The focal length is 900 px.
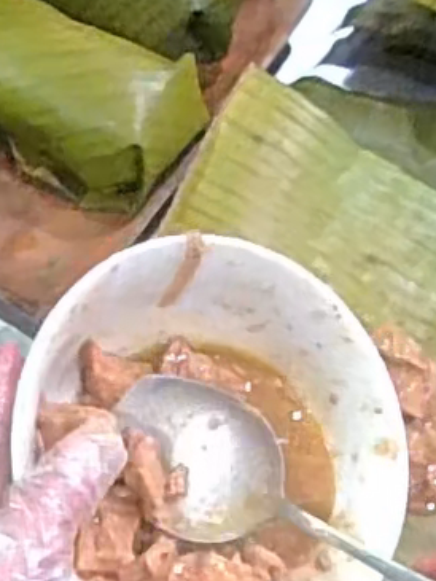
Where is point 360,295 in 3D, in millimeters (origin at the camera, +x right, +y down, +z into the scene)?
(79, 4, 510)

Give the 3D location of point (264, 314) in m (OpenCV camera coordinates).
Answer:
(0.021, 0.011, 0.402)

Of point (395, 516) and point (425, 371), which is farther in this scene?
point (425, 371)

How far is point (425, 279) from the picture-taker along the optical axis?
513 mm

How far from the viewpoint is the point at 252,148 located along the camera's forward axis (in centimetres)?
52.8

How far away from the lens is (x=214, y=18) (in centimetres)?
53.0

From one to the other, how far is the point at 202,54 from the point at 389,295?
18.2 centimetres

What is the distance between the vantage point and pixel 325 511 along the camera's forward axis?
39.2cm

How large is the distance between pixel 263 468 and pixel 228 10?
28.4cm

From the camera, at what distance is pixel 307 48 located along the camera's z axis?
0.596 meters

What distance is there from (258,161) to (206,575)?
253 mm

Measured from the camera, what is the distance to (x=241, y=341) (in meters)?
0.413

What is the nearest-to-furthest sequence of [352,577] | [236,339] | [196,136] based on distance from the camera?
[352,577] → [236,339] → [196,136]

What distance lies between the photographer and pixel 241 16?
1.901 ft

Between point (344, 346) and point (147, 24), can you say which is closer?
point (344, 346)

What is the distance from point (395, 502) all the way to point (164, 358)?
0.386 ft

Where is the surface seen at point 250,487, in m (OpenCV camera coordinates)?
(0.014, 0.081, 0.363)

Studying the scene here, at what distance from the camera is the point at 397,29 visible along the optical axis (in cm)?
56.7

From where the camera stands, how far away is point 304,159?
529mm

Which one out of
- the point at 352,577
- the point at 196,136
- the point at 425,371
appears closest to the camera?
the point at 352,577

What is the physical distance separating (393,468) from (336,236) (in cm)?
16.7

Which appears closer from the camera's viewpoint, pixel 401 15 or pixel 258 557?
pixel 258 557

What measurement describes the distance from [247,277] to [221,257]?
16mm
